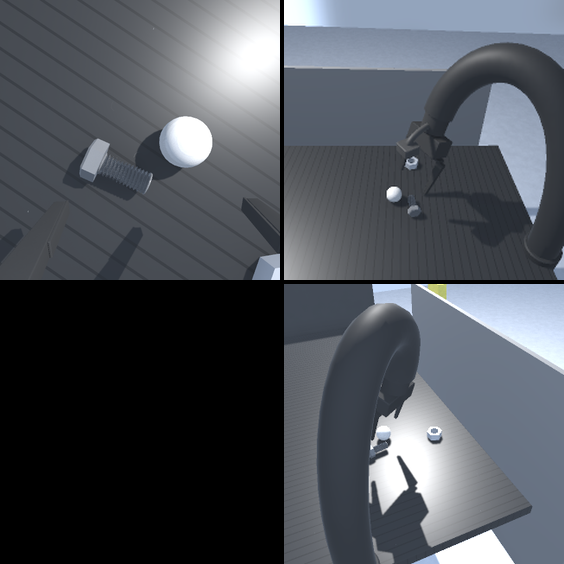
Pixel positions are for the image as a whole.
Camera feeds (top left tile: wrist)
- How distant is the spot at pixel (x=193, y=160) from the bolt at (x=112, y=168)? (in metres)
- 0.065 m
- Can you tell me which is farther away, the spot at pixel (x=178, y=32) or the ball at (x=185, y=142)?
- the spot at pixel (x=178, y=32)
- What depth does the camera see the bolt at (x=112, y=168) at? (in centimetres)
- 18.3 cm
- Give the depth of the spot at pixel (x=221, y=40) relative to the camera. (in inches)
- 8.6 in
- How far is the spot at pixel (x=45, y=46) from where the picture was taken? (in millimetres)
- 205 mm
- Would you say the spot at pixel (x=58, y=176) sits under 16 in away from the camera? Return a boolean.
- true
